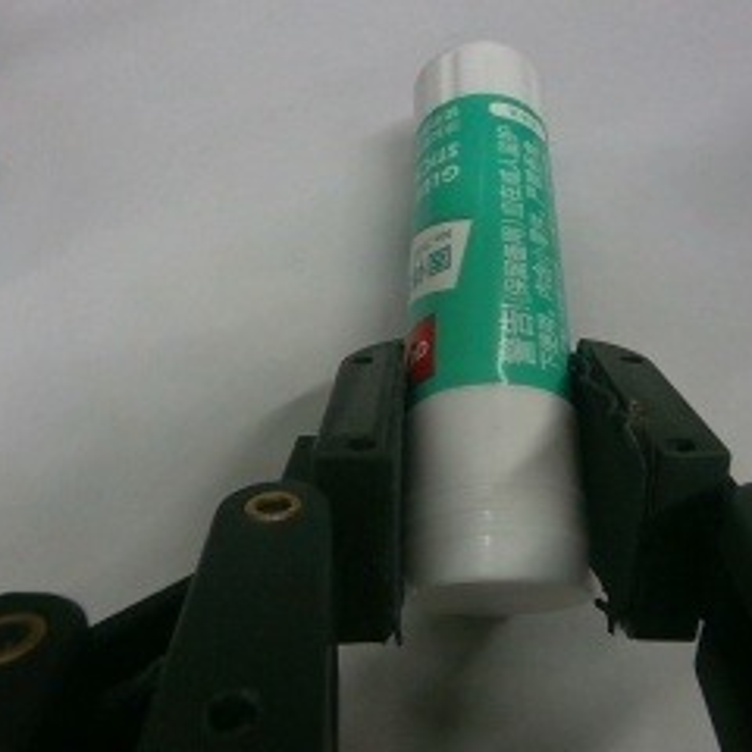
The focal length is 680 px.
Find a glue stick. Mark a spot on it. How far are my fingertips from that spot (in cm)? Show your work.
Where the fingertips would meet: at (484, 421), depth: about 11.4 cm
Glue stick: at (493, 524), depth: about 7.5 cm
Forward = object depth - fingertip depth = 7.5 - 11.4 = -3.9 cm
Right of the fingertips: about -0.2 cm
Down from the fingertips: about 0.9 cm
Straight-line distance = sqrt(forward^2 + right^2 + down^2) = sqrt((-3.9)^2 + (-0.2)^2 + 0.9^2) = 4.0 cm
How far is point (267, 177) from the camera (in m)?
0.14
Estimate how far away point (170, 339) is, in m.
0.12
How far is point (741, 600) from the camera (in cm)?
6.2
